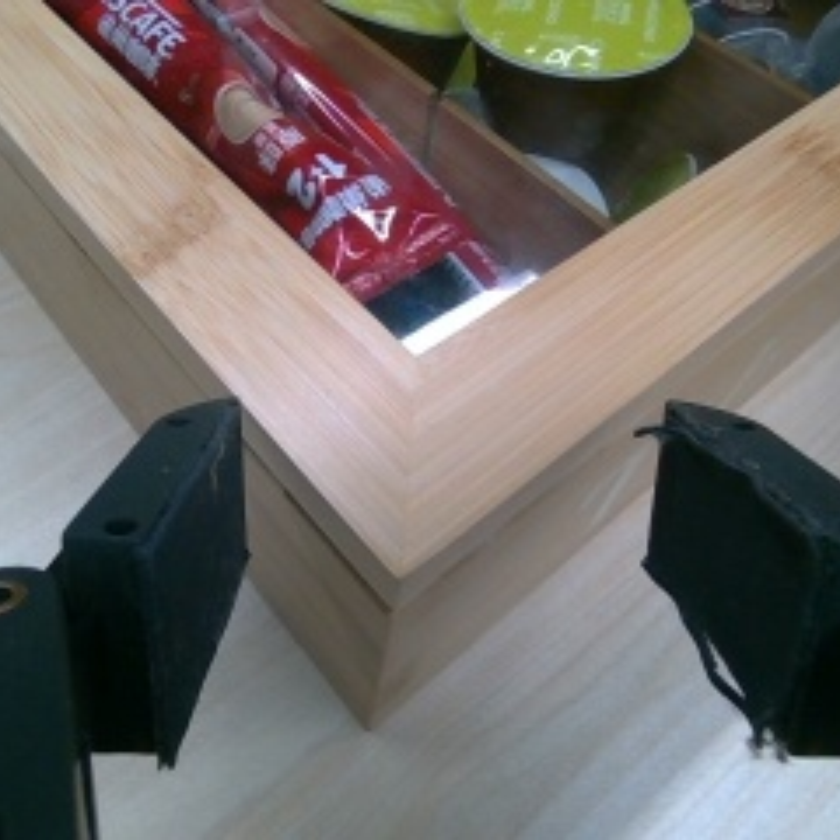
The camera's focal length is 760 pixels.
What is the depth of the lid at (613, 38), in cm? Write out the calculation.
True size ≈ 4.9 cm
Endpoints: (474, 38), (691, 38)
Size in the image = 691 - 474 = 217 px
Distance from the camera = focal length × true size / size in the image = 760 × 4.9 / 217 = 17.2 cm
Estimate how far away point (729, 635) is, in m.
0.084
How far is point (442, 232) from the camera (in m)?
0.138
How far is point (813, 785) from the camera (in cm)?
16.1
